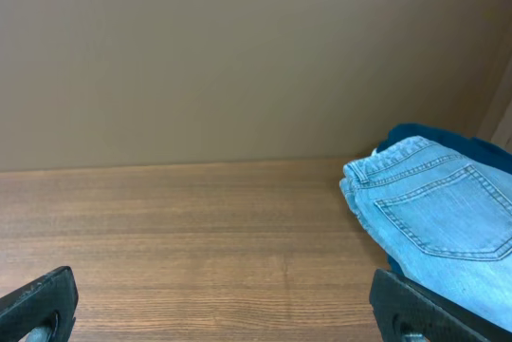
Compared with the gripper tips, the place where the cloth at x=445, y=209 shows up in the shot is higher.
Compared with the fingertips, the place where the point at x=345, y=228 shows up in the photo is higher.
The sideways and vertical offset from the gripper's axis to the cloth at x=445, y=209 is 26.6 centimeters to the right and 13.1 centimeters down.
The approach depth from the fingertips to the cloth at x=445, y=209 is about 25.6 centimeters.
